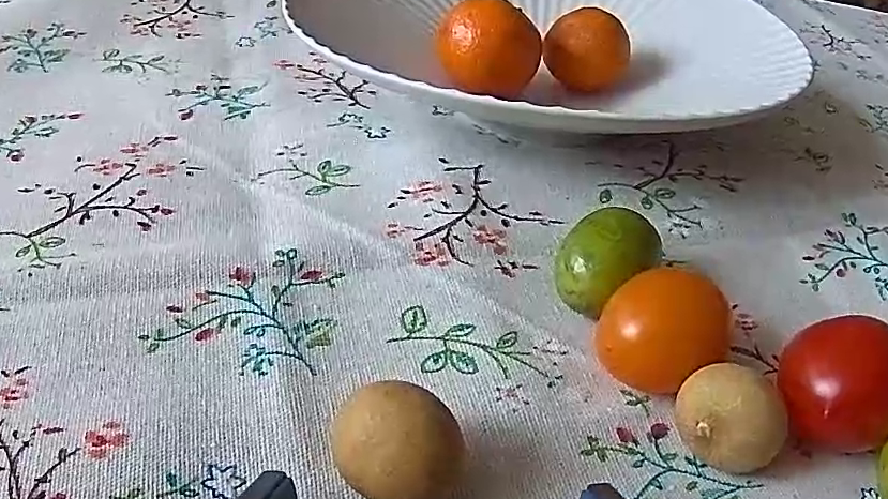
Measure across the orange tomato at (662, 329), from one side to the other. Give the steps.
Real size ≈ 2.7 cm
Edges: (629, 279), (691, 373)
Size in the image = √((691 - 629)² + (373 - 279)²) = 113 px
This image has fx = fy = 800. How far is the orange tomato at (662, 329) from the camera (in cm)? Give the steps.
Depth = focal length · real size / size in the image = 800 · 2.7 / 113 = 19.1 cm
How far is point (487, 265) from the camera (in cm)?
22.5
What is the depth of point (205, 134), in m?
0.272
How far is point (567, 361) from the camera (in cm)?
20.1
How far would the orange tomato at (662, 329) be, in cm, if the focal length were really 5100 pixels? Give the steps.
Depth = focal length · real size / size in the image = 5100 · 2.7 / 113 = 121.9 cm
